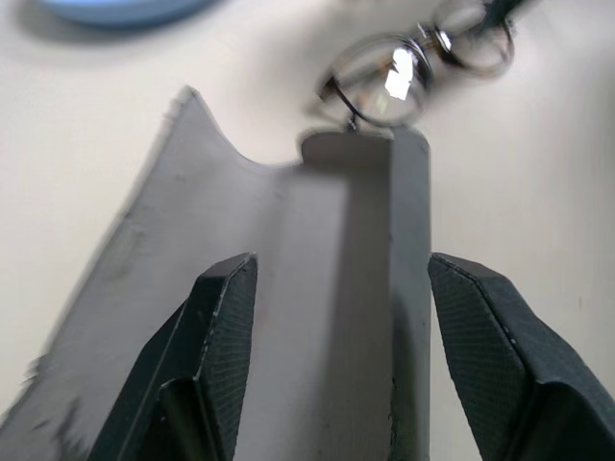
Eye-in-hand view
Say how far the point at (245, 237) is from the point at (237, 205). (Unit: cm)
1.8 cm
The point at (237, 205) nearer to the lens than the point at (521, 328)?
no
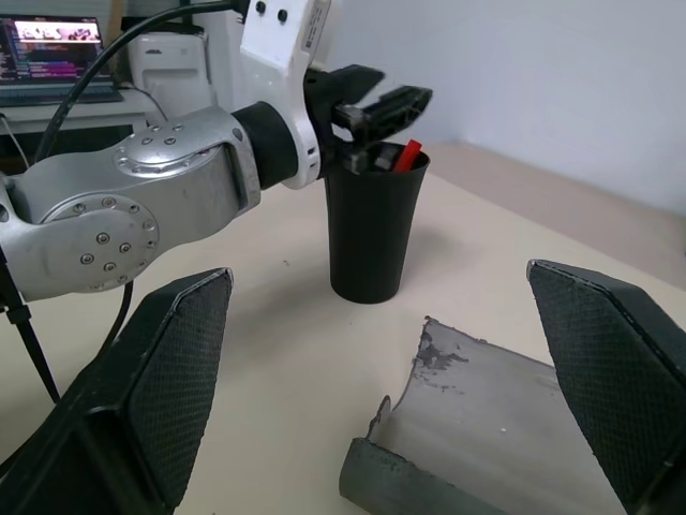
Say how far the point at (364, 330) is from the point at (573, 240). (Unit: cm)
28.1 cm
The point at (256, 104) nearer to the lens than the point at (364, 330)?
yes
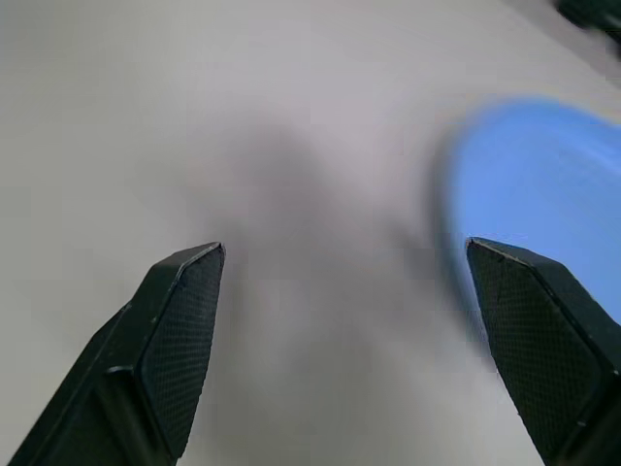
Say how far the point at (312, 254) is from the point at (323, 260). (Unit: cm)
0.5 cm
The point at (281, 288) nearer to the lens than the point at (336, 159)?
yes
